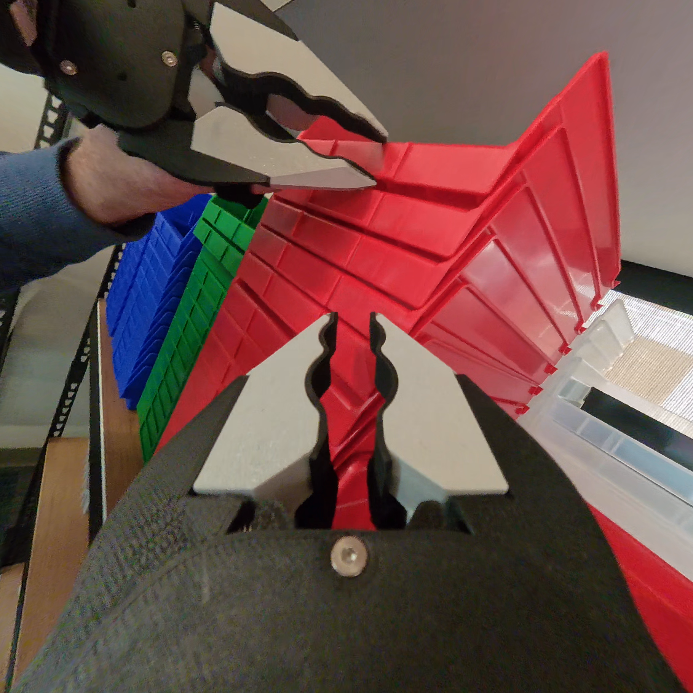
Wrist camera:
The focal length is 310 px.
Please verify whether the lens is less than 400 mm from point x=628, y=48.
yes

Point x=111, y=219 — depth in mm? Leave out the unit.
226

Depth reading at point x=262, y=289 in mm? Leave out the unit.
249

Please report the distance between the lens and point x=334, y=164. Use mm. Leave out the unit.
175

What distance is point x=218, y=406 from the camera at in mm? Leave out the unit.
83

